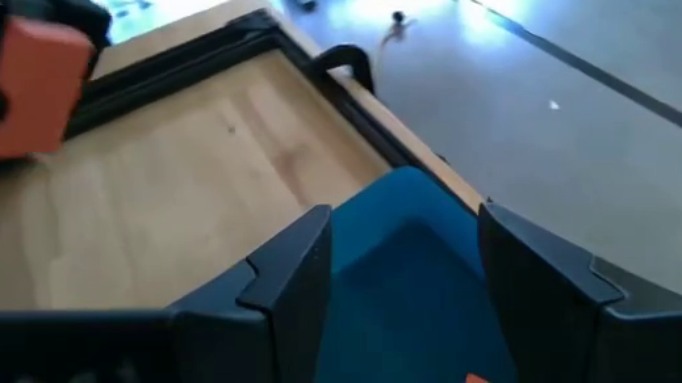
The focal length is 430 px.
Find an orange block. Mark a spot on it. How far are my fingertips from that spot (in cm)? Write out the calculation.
Where the fingertips would meet: pixel (409, 221), depth ≈ 10.9 cm
Orange block: pixel (44, 53), depth ≈ 19.5 cm
Forward = object depth - fingertip depth = 19.5 - 10.9 = 8.6 cm
Right of the fingertips ≈ -16.0 cm
Down from the fingertips ≈ -6.3 cm
Straight-line distance = √(forward² + right² + down²) = √(8.6² + (-16.0)² + (-6.3)²) = 19.2 cm
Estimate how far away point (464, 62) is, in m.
1.899
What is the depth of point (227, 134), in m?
0.481
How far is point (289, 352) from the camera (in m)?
0.070
